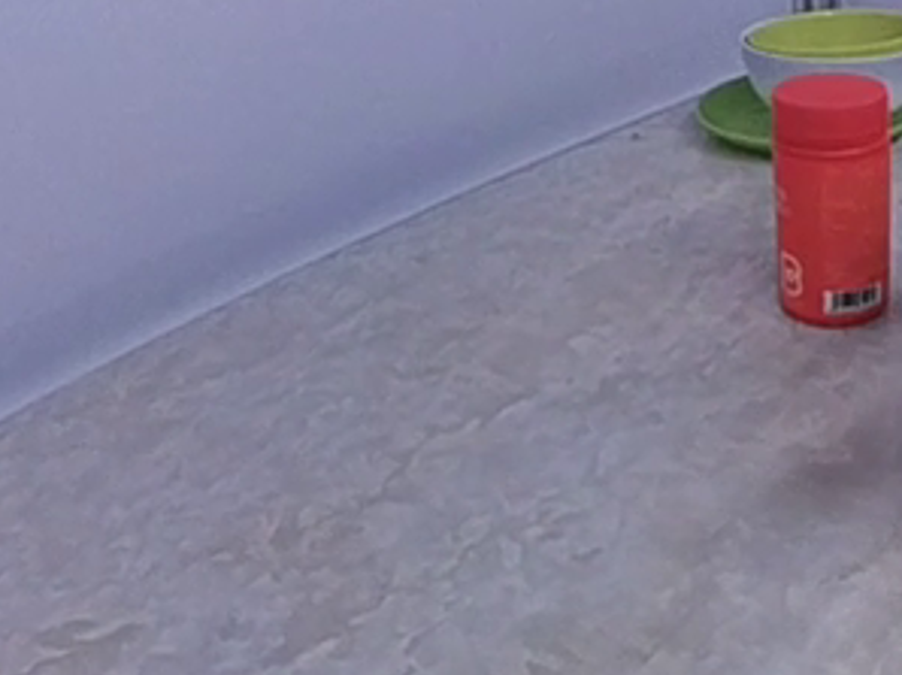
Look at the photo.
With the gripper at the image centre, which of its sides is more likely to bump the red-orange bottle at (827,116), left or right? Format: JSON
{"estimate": "right"}
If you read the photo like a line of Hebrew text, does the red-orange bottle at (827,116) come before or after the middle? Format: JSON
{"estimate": "before"}
